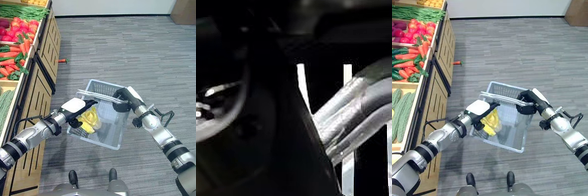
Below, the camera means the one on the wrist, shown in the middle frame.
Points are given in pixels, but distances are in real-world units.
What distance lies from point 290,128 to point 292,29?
0.79 inches

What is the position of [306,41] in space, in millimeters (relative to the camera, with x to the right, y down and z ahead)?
(3, -12, 70)

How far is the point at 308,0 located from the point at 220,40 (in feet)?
0.058

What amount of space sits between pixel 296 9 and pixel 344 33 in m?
0.011

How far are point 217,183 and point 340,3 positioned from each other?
0.134 feet

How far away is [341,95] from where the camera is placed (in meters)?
0.092

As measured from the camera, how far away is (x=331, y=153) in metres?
0.094

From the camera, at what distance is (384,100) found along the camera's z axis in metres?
0.088

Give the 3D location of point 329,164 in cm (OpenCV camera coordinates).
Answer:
(0.8, 1.6, 7.2)

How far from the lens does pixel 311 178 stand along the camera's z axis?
0.065 m

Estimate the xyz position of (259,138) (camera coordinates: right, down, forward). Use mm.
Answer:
(-7, 8, 61)

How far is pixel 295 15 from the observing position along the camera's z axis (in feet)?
0.209

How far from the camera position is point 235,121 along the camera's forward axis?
6.0 cm

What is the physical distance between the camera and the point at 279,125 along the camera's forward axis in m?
0.064

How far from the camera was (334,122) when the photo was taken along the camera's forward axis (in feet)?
0.308

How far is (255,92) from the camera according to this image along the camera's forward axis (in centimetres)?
6.3

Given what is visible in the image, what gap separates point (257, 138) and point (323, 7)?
0.027 meters
